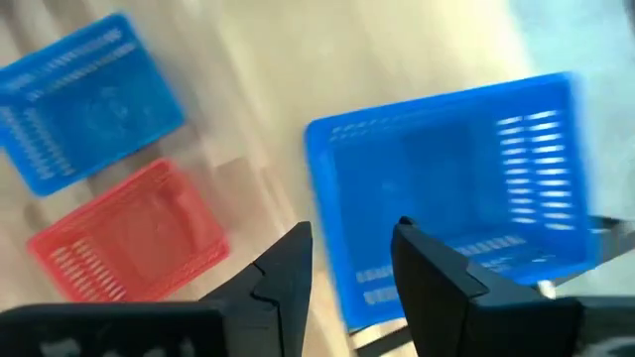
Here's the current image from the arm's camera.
Question: Please determine whether point (450,96) is closer to the camera than point (533,174).
(1) Yes (2) No
Answer: (1) Yes

Question: what is distance of point (474,185) to the camera
(1) 23.1 cm (2) 13.4 cm (3) 39.8 cm
Answer: (1) 23.1 cm

Question: Need to know if point (10,171) is further from the camera than point (460,332).
(1) Yes (2) No
Answer: (1) Yes

Question: Where along the depth axis is point (367,37), counting from the camera?
(1) 21.8 cm (2) 67.0 cm (3) 31.7 cm (4) 46.1 cm
Answer: (1) 21.8 cm

Question: What depth does the camera see point (271,35) at?
(1) 11.4 cm (2) 21.1 cm (3) 71.5 cm (4) 38.8 cm
Answer: (2) 21.1 cm

Question: Distance from point (271,35) to point (533,174)?
(1) 19.3 cm (2) 51.2 cm (3) 31.4 cm (4) 11.8 cm
Answer: (1) 19.3 cm

